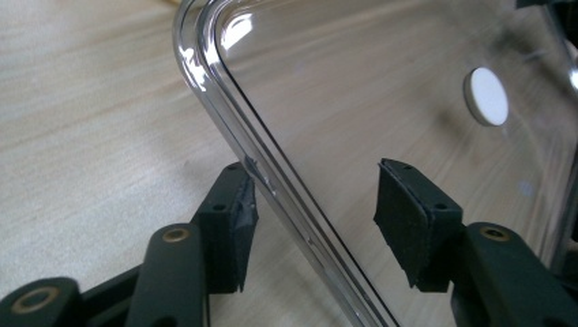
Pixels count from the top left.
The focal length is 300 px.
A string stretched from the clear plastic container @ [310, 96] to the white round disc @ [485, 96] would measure 0.163 m.
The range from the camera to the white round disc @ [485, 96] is 0.229 m.
